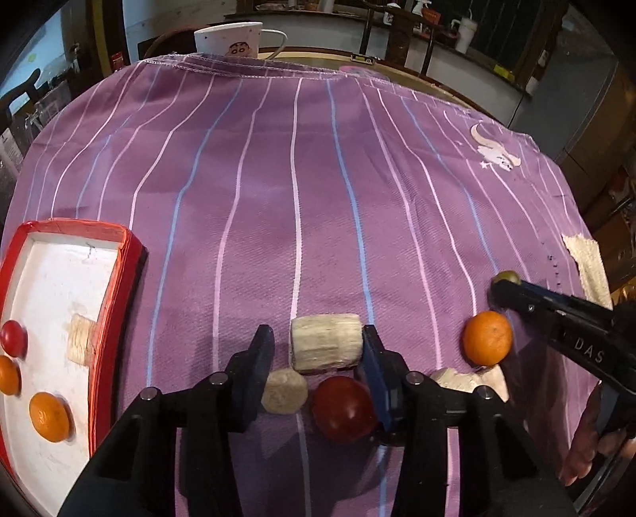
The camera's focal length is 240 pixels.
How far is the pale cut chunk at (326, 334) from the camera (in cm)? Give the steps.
Actual span ≈ 2.9 cm
Opposite edges: (326, 313), (326, 372)
Span in pixels = 372 - 313 = 59 px
Depth = focal length · actual span / span in pixels = 240 · 2.9 / 59 = 11.8 cm
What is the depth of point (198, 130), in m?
0.20
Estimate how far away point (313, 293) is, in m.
0.14
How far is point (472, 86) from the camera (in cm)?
96.0
